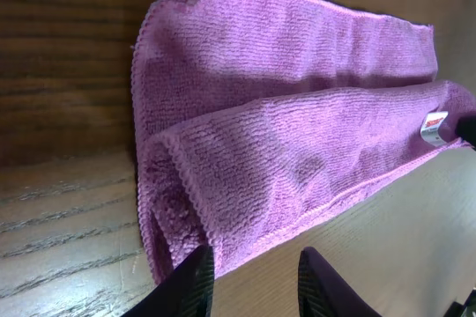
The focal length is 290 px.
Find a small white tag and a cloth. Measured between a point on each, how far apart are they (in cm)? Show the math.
Small white tag: pixel (435, 117), depth ≈ 24.7 cm
Cloth: pixel (300, 88), depth ≈ 16.9 cm
Difference in the image plane ≈ 13.0 cm
Depth difference = 24.7 - 16.9 = 7.8 cm
Distance = sqrt(difference in the image plane^2 + depth difference^2) = sqrt(13.0^2 + 7.8^2) = 15.2 cm
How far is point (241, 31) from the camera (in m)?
0.14
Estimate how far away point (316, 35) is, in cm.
17.2
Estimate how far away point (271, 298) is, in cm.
19.5
